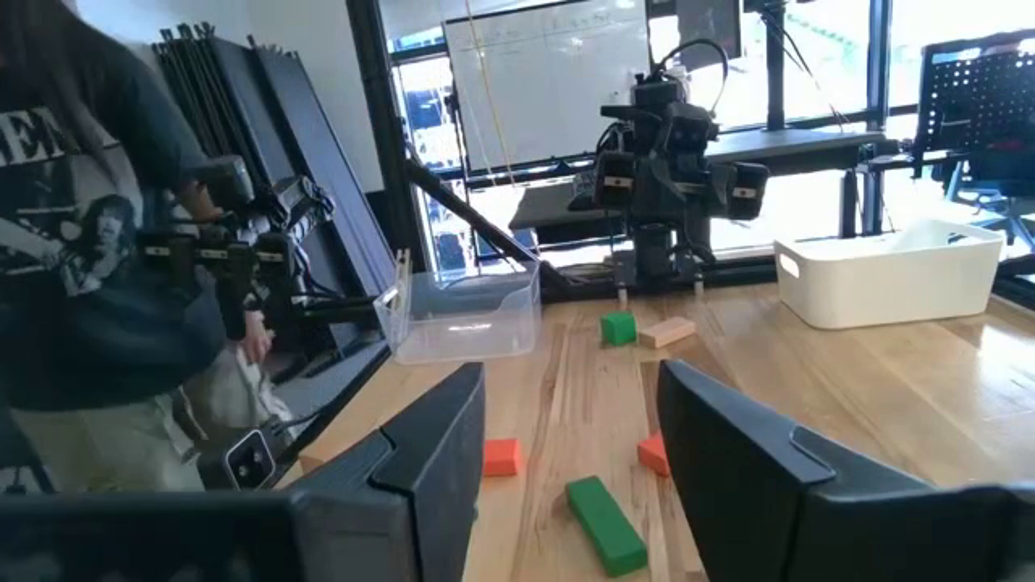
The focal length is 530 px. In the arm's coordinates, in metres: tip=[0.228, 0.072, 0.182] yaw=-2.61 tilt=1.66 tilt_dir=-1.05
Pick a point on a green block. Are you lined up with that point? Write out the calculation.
Green block: at (602, 518)
Spot straight below the gripper: below the image
Error right in the image ≈ 0.009 m
Error up in the image ≈ 0.185 m
Image right, in the arm's axes = (cos(yaw), sin(yaw)) = (cos(-2.61), sin(-2.61)) = (-0.862, -0.507)
Image up, in the arm's axes = (-sin(yaw), cos(yaw)) = (0.507, -0.862)
Move = error right · image right + error up · image up = 0.009 · (-0.862, -0.507) + 0.185 · (0.507, -0.862) = (0.086, -0.164) m
New position = tip + move = (0.228, 0.072) + (0.086, -0.164) = (0.314, -0.092) m
Length of the move = √(0.086² + (-0.164)²) = 0.185 m
Lined up (within 0.02 m)? 0.185 ≥ 0.02, so no
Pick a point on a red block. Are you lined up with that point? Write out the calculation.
Red block: at (502, 450)
Spot straight below the gripper: below the image
Error right in the image ≈ -0.060 m
Error up in the image ≈ 0.272 m
Image right, in the arm's axes = (cos(yaw), sin(yaw)) = (cos(-2.61), sin(-2.61)) = (-0.862, -0.507)
Image up, in the arm's axes = (-sin(yaw), cos(yaw)) = (0.507, -0.862)
Move = error right · image right + error up · image up = -0.060 · (-0.862, -0.507) + 0.272 · (0.507, -0.862) = (0.190, -0.204) m
New position = tip + move = (0.228, 0.072) + (0.190, -0.204) = (0.418, -0.132) m
Length of the move = √(0.190² + (-0.204)²) = 0.279 m
Lined up (within 0.02 m)? 0.279 ≥ 0.02, so no
